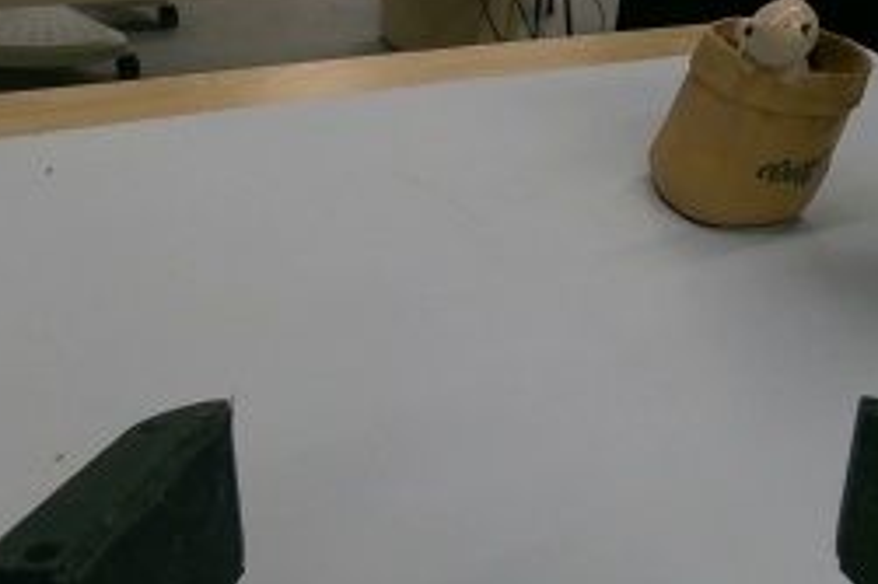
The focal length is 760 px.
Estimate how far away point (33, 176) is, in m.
0.334
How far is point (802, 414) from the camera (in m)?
0.282
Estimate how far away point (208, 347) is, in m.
0.271
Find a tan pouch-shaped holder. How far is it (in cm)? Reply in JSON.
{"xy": [757, 134], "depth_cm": 33.7}
